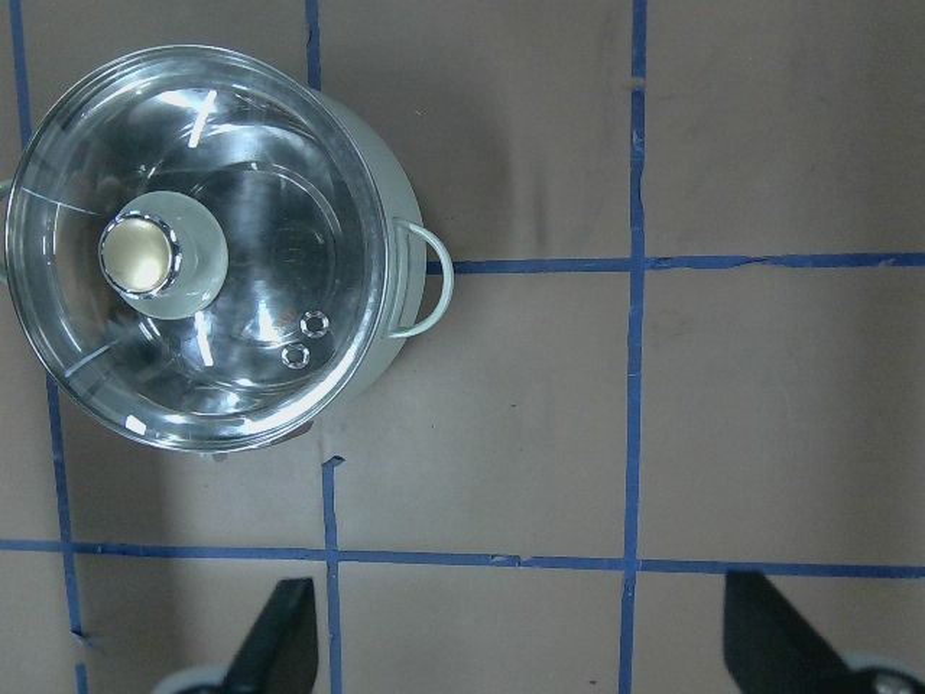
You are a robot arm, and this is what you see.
1. Along the tool's pointing axis, how far past the tip is the lid seen at (197, 223) in centimetres? Roughly is fine.
22 centimeters
2. is the lid seen at (197, 223) left of the jaws
(yes/no)
yes
3. End effector frame, image vertical: up or down toward the lid seen at (197, 223)?
up
